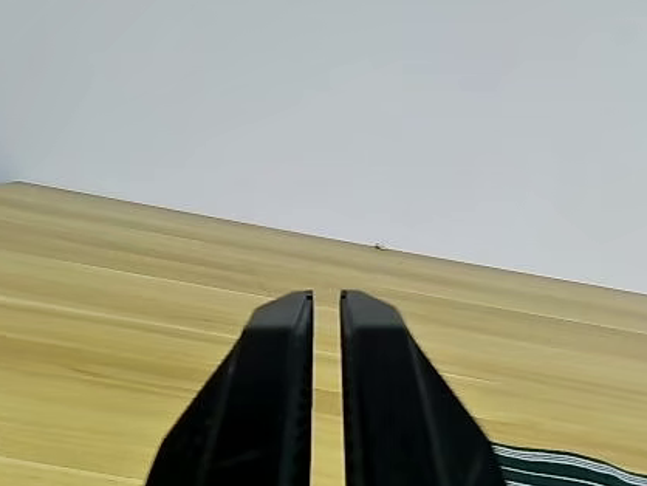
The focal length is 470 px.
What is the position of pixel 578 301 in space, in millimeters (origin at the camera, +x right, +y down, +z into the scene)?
(405, 93, 759)

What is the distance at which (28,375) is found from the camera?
0.32m

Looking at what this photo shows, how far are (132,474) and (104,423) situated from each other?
4.9 cm

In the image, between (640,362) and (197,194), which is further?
(197,194)

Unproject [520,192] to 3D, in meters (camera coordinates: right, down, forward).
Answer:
(0.330, -0.084, 0.797)

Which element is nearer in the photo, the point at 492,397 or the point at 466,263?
the point at 492,397

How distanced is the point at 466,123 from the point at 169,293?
1.778ft

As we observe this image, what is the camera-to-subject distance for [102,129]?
0.77 m

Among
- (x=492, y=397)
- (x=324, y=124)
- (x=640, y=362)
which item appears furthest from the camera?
(x=324, y=124)

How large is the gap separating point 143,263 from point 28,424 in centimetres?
28.2

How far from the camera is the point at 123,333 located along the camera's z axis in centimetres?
39.3

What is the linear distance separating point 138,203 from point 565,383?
2.207 feet

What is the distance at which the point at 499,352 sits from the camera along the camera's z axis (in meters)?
0.52

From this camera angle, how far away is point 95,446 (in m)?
0.27

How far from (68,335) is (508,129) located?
0.69 metres

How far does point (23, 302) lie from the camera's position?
16.08 inches

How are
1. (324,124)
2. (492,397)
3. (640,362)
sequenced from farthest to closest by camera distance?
1. (324,124)
2. (640,362)
3. (492,397)

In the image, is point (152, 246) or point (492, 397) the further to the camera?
point (152, 246)

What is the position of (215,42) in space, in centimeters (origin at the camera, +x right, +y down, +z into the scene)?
(-16.8, -31.1, 73.3)

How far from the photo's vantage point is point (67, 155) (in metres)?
0.78

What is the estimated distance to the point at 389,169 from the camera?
2.591ft

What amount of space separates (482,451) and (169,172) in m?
0.80

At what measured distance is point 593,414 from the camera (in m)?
0.43
